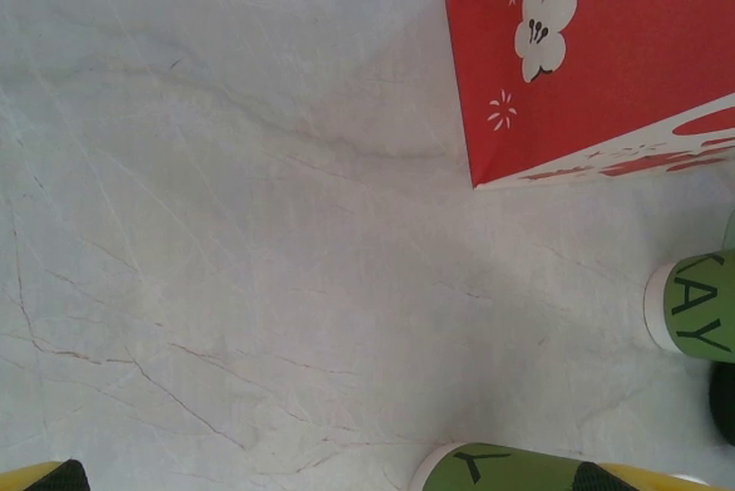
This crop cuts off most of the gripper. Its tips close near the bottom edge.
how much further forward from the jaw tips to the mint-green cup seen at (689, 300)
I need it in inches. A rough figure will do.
8 inches or so.
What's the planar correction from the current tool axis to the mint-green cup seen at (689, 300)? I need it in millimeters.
Move the gripper 219 millimeters to the right and 56 millimeters down.
